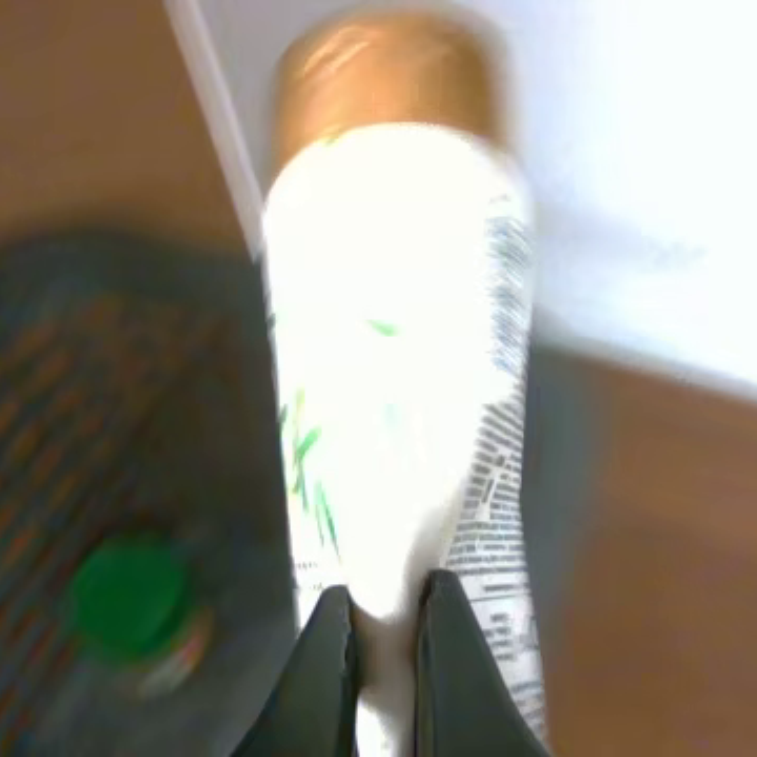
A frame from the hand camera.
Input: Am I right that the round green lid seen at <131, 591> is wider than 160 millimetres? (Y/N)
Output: N
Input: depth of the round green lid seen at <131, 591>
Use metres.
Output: about 0.388 metres
